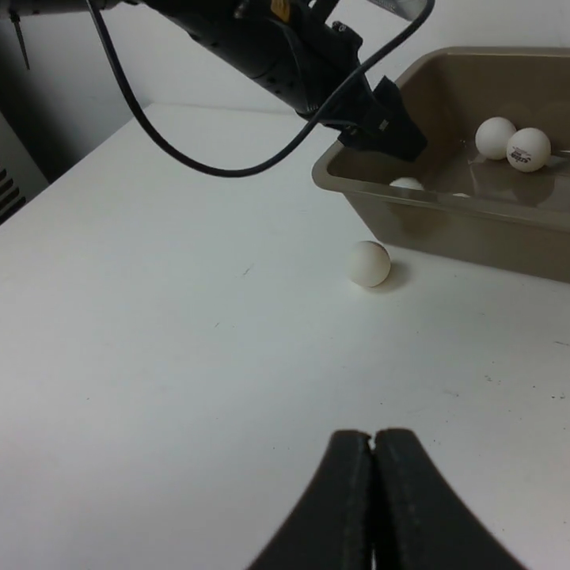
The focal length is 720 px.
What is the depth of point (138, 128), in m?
1.01
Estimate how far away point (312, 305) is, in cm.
63.7
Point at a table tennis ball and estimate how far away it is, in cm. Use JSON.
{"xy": [495, 131], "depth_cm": 69.4}
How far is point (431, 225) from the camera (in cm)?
59.2
